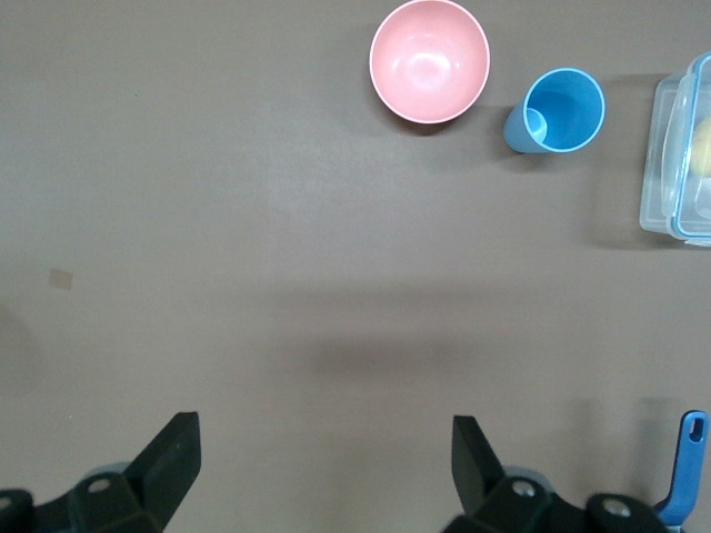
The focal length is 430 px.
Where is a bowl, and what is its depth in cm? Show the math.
Position in the image: (430, 44)
Opposite edges: (370, 61), (489, 61)
Span in pixels = 489 - 370 = 119 px
True span ≈ 13.2 cm
Distance from the camera = focal length · true span / span in pixels = 430 · 13.2 / 119 = 47.7 cm
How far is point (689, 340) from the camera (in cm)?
56.2
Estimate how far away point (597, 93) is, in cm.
42.8
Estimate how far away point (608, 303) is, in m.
0.56
